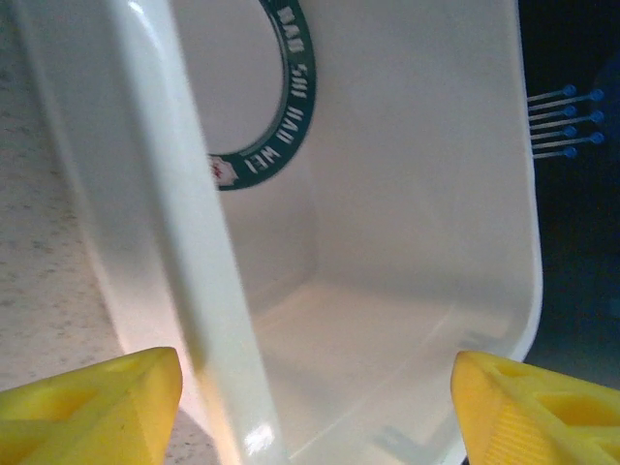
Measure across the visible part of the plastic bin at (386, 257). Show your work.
Real size ≈ 26.3 cm
Edges: (85, 232), (537, 232)
Size in pixels = 537 − 85 = 452 px
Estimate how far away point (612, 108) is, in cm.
62.6
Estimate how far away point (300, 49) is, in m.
0.284
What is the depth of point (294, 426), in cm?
18.3
